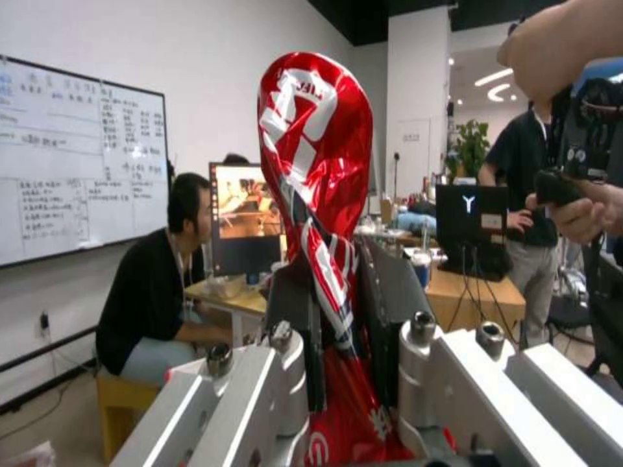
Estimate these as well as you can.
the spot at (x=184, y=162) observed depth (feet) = 9.5
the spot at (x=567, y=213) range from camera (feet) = 1.8
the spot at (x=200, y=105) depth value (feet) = 9.9
